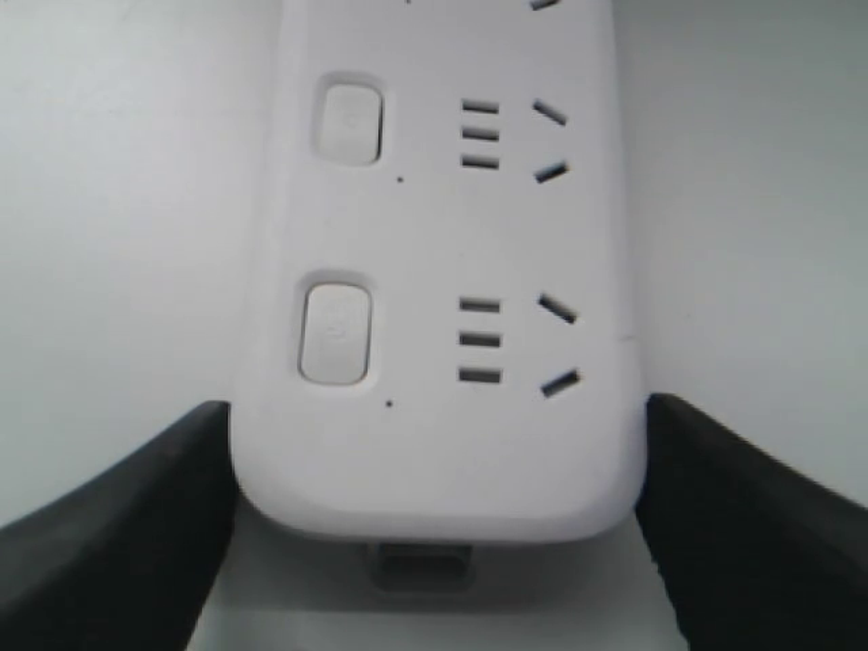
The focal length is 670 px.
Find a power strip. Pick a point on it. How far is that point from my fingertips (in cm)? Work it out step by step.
Where the fingertips would meet: at (441, 472), depth ≈ 12.0 cm
Power strip: at (441, 387), depth ≈ 11.3 cm
Ahead = object depth - fingertip depth = 11.3 - 12.0 = -0.7 cm
Right of the fingertips ≈ 0.0 cm
Down from the fingertips ≈ -1.6 cm
Total distance = √(ahead² + right² + down²) = √((-0.7)² + 0.0² + (-1.6)²) = 1.7 cm
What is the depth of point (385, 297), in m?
0.117
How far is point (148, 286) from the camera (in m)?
0.140
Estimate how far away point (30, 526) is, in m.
0.076
